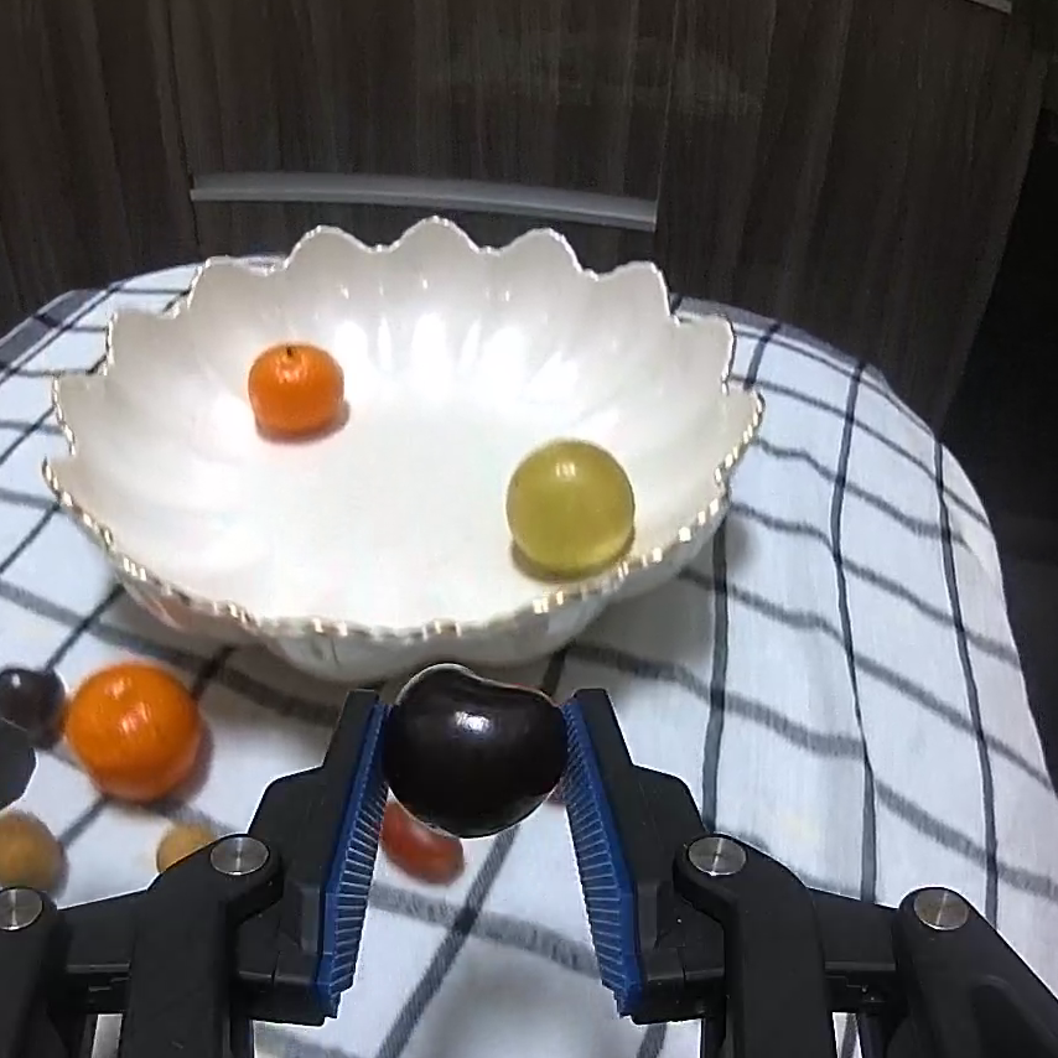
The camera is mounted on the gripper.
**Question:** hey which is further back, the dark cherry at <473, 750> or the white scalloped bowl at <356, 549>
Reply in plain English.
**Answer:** As for the dark cherry at <473, 750> and the white scalloped bowl at <356, 549>, the farther away is the white scalloped bowl.

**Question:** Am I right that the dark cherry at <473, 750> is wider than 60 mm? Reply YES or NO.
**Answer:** NO

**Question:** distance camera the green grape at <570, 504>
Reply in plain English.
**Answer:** From where the picture was taken, the green grape at <570, 504> is about 0.264 m away.

